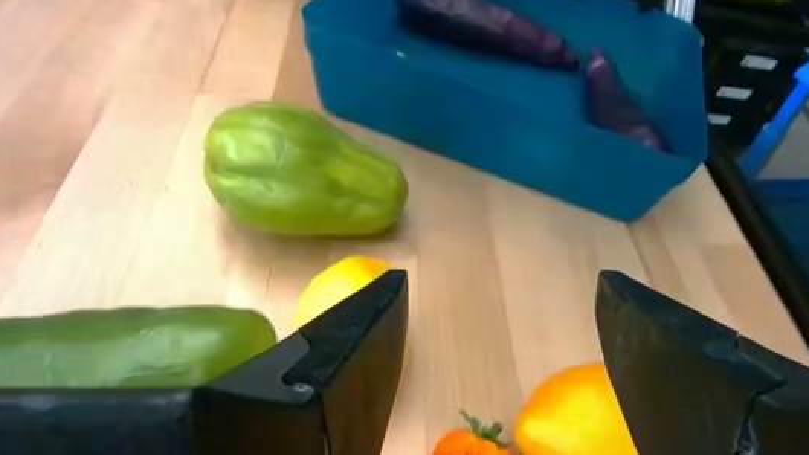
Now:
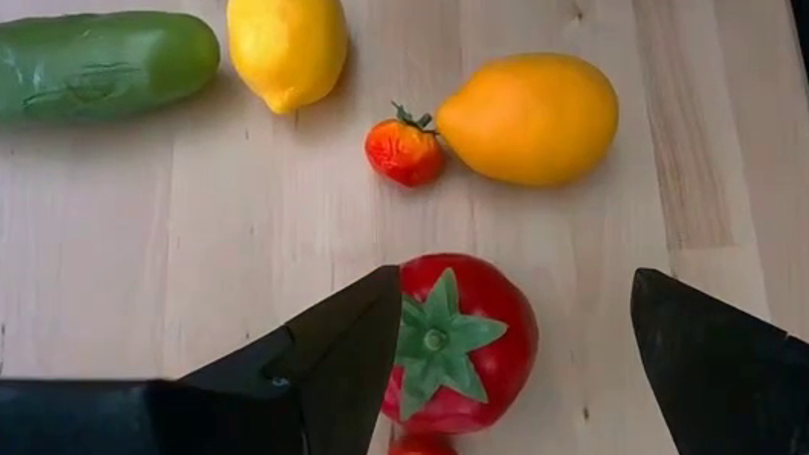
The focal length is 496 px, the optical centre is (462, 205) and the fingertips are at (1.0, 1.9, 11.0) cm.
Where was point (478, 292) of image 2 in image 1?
out of view
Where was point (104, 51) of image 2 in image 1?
[157, 351]
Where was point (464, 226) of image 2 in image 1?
out of view
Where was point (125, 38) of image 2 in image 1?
[184, 337]
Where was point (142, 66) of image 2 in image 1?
[197, 367]
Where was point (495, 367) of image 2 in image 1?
out of view
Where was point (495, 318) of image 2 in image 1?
out of view
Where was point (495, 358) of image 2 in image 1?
out of view
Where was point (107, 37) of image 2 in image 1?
[164, 335]
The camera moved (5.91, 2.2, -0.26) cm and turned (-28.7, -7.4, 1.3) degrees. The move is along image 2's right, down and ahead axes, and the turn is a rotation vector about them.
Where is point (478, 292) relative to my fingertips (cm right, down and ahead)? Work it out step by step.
Match in image 1: out of view, so can't triangulate
Depth by eye ≈ 16.7 cm
Right of the camera = (x − centre x) × depth / focal length = (478 − 462) × 16.7 / 496 = 0.5 cm
Down from the camera = (y − centre y) × depth / focal length = (292 − 205) × 16.7 / 496 = 2.9 cm
From the fingertips = (right, down, depth) − fingertips = (0.5, 2.9, 16.7) − (1.0, 1.9, 11.0) = (-0.5, 1.0, 5.7) cm
Is that point where the fingertips would close? no
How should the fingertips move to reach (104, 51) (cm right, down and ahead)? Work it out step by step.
Match in image 1: (157, 351)
Lens distortion: small
With the camera's turn undone = (157, 351) rotated by (28.7, 7.4, -1.3) degrees = (245, 101)
Parallax in x = 245 − 104 = 141 px
Pixels from centre = 245 − 462 = -217 px
Depth = (focal length × move right − pixels from centre × move ahead) / parallax = (496 × 5.91 − (-217) × (-0.26)) / 141 = (2931.36 − 56.42) / 141 = 2874.94 / 141 = 20.4 cm
Right of the camera ≈ -14.9 cm
Down from the camera ≈ -6.4 cm
From the fingertips = (right, down, depth) − fingertips = (-14.9, -6.4, 20.4) − (1.0, 1.9, 11.0) = (-15.9, -8.3, 9.4) cm
Is that point where the fingertips would close? no
